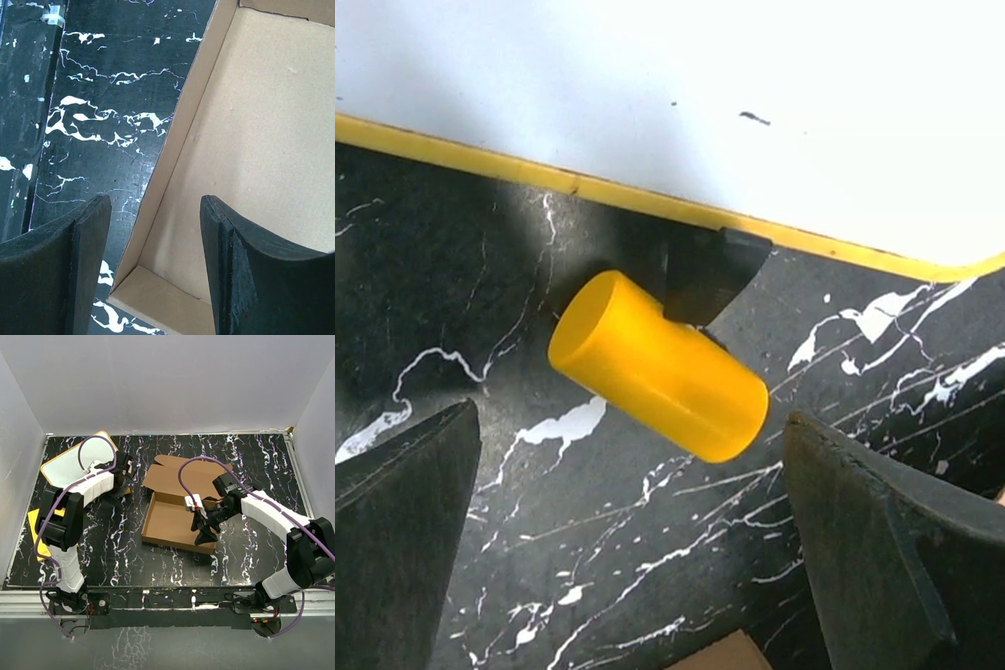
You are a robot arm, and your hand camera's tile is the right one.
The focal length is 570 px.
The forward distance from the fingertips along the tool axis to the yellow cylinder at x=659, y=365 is one centimetre.
